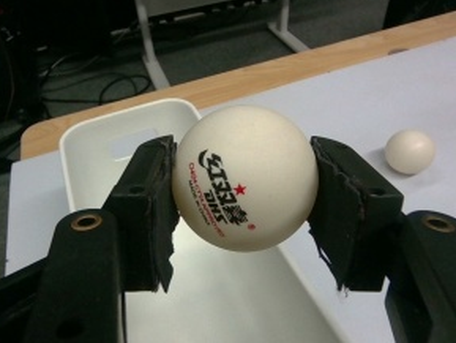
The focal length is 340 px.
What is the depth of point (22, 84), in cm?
137.1
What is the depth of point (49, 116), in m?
1.53
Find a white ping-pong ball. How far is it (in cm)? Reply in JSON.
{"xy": [411, 146], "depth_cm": 29.4}
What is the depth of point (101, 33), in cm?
156.5
